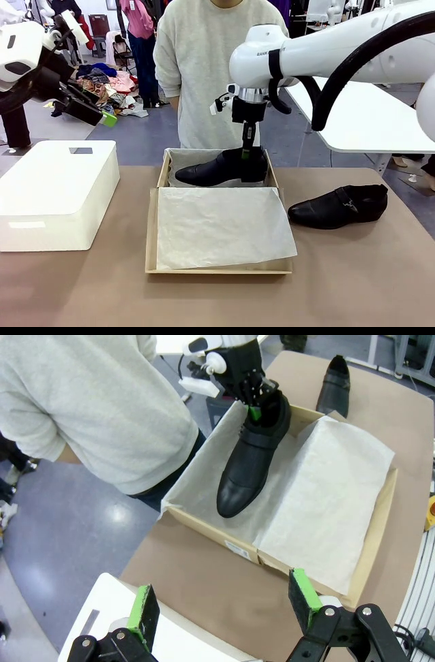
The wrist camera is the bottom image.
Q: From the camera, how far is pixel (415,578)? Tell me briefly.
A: Around 0.489 metres.
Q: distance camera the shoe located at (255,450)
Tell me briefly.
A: The shoe located at (255,450) sits about 0.441 metres away.
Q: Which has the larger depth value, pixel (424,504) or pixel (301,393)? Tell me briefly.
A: Pixel (301,393) is further away.
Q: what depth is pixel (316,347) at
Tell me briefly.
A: Somewhere near 2.110 metres.
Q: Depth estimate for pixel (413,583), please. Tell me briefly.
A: Depth: 0.484 metres.
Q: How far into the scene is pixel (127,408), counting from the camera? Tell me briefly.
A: 0.508 metres.
